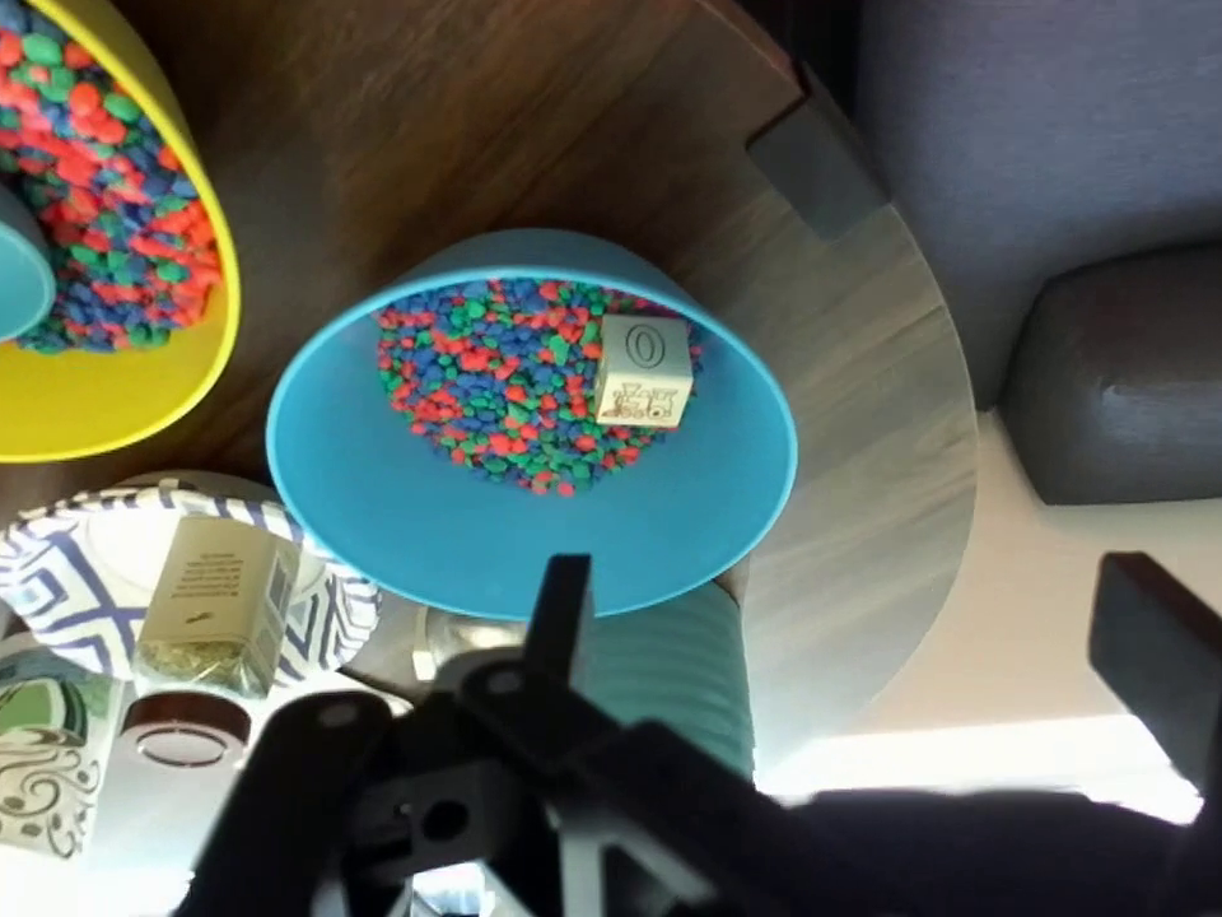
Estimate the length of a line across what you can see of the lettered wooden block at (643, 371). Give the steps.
True size ≈ 3.3 cm
Opposite edges: (598, 368), (693, 375)
Apparent size = sqrt((693 - 598)^2 + (375 - 368)^2) = 95 px
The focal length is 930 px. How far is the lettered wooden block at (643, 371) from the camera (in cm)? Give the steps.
Depth = focal length * true size / apparent size = 930 * 3.3 / 95 = 32.3 cm
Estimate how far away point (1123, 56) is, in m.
0.956
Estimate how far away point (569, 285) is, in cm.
31.9
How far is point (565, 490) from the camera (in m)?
0.391
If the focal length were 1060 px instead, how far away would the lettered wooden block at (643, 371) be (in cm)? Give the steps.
Depth = focal length * true size / apparent size = 1060 * 3.3 / 95 = 36.8 cm
